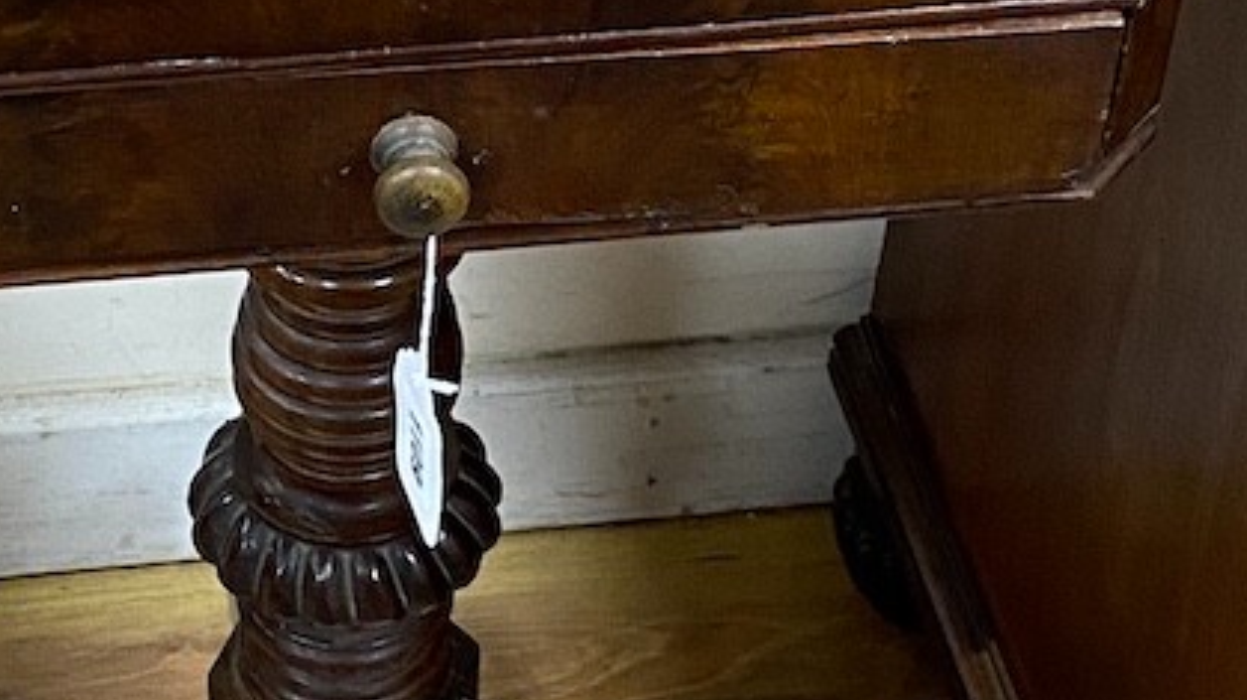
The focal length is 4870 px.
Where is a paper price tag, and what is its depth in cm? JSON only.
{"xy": [421, 412], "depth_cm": 147.3}
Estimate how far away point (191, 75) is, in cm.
131.4
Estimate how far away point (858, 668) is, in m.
2.092
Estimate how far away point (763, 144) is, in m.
1.356
